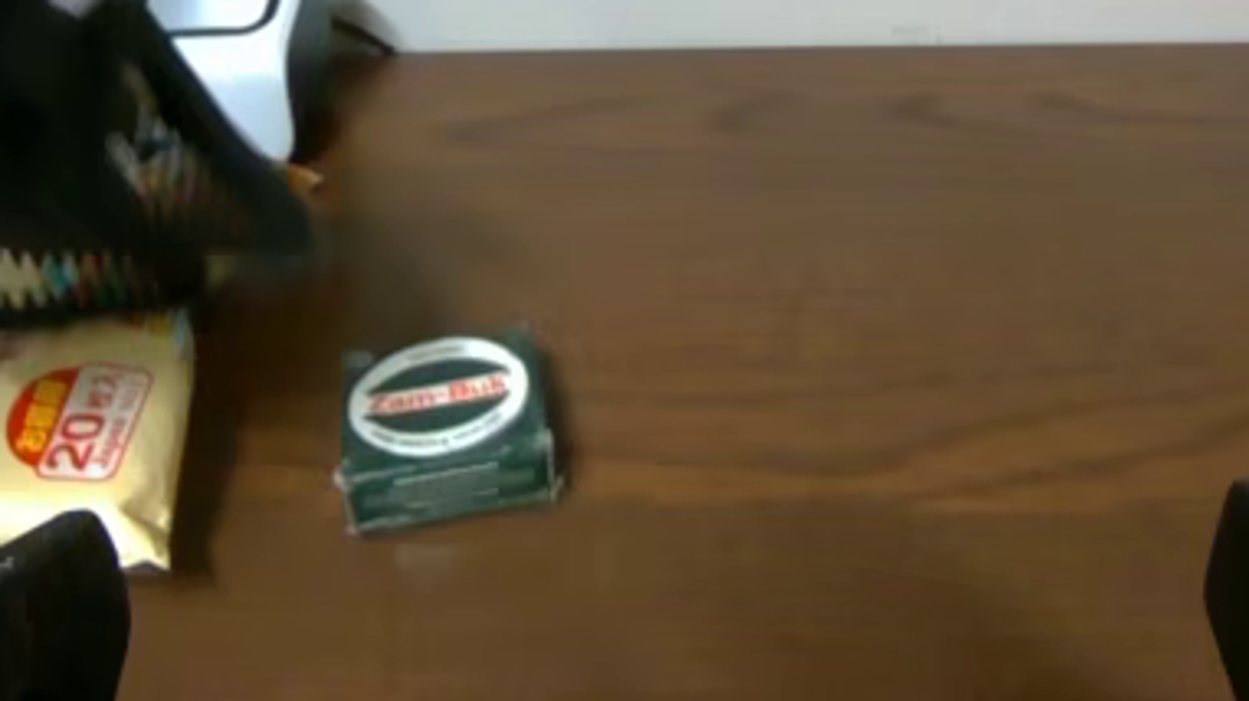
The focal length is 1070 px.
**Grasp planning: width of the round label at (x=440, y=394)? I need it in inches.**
2.2 inches

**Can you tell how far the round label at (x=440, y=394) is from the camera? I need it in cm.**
32.8 centimeters

